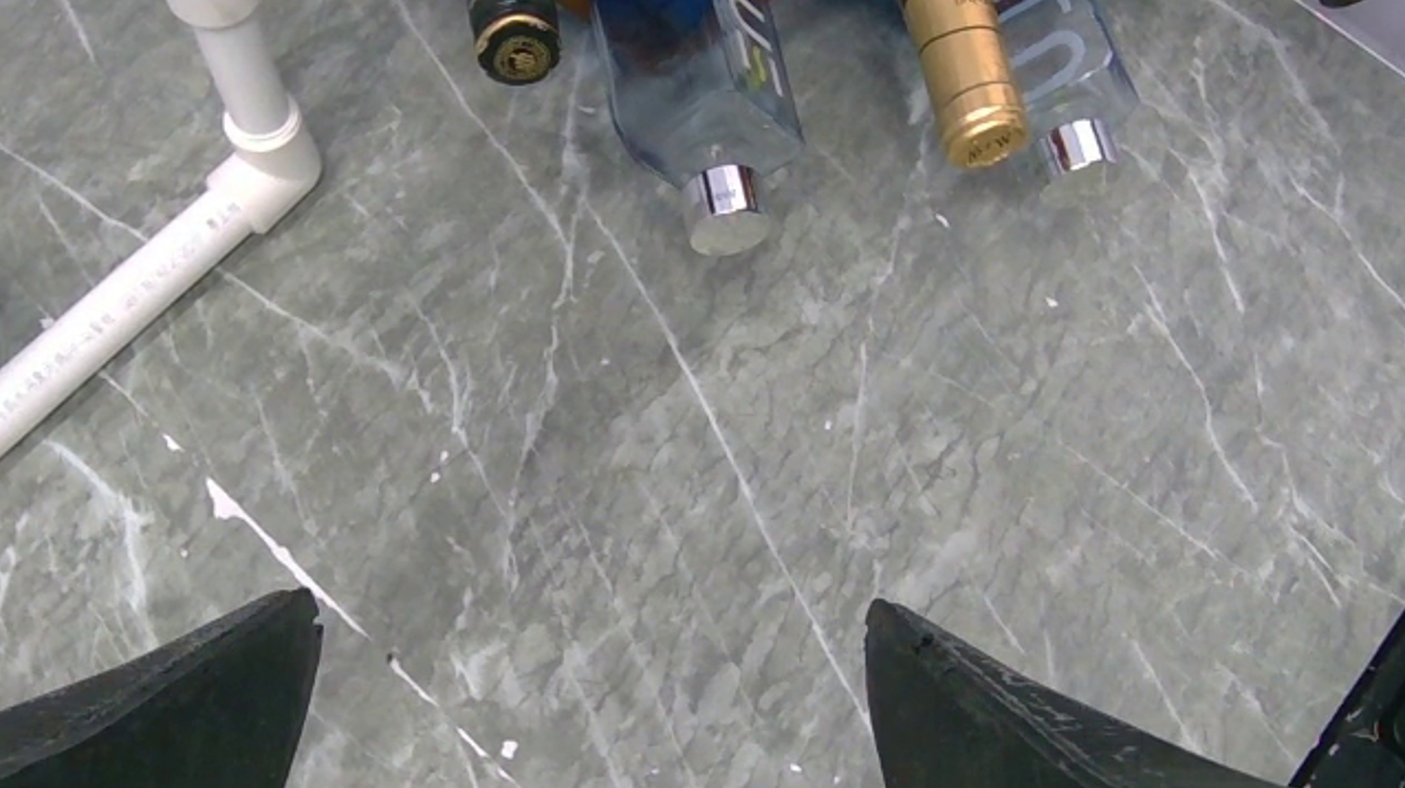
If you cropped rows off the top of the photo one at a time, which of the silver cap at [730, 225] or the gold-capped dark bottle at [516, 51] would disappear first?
the gold-capped dark bottle
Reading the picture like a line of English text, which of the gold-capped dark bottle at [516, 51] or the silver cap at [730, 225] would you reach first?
the gold-capped dark bottle
